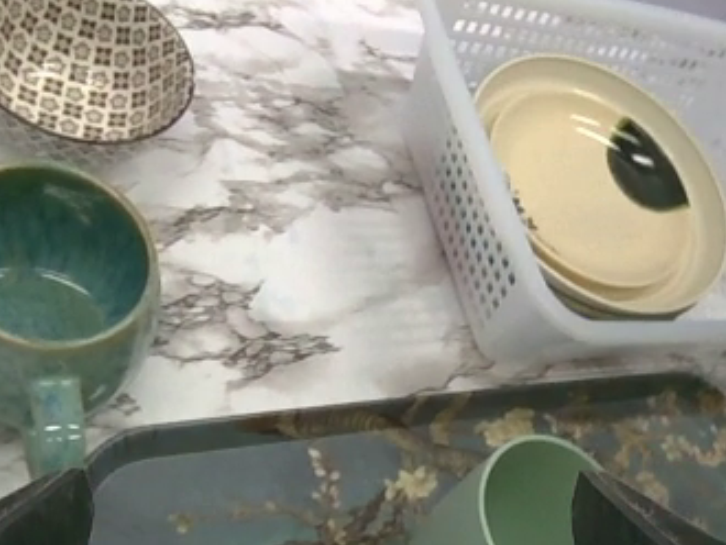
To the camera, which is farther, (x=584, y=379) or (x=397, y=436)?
(x=584, y=379)

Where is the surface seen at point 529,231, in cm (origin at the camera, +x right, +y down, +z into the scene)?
(10.1, -2.4, 53.2)

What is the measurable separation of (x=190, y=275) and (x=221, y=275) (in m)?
0.018

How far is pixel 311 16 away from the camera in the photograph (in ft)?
2.119

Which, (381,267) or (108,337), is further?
(381,267)

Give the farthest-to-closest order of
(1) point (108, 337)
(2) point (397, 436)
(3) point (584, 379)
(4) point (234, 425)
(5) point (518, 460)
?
(3) point (584, 379), (2) point (397, 436), (4) point (234, 425), (5) point (518, 460), (1) point (108, 337)

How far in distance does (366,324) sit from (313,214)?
8.0 cm

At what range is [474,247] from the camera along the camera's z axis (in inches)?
20.35

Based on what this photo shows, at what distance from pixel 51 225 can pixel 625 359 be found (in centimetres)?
37.7

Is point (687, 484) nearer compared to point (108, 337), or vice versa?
point (108, 337)

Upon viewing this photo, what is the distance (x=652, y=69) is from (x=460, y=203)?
24.5cm

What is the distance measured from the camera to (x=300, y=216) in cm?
53.7

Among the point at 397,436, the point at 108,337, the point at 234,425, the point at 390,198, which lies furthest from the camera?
the point at 390,198

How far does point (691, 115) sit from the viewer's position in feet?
2.377

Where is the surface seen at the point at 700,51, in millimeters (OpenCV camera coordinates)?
(258, -167, 680)

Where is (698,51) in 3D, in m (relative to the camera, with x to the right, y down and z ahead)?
(0.256, -0.167, 0.679)

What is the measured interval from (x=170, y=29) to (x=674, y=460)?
40.5 cm

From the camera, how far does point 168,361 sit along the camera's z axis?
44.4 cm

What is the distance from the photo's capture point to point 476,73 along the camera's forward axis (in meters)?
0.612

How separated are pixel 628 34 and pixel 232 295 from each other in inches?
14.03

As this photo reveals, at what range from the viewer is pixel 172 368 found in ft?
1.456

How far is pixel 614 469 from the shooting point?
1.720 ft

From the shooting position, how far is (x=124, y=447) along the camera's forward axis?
0.396 metres
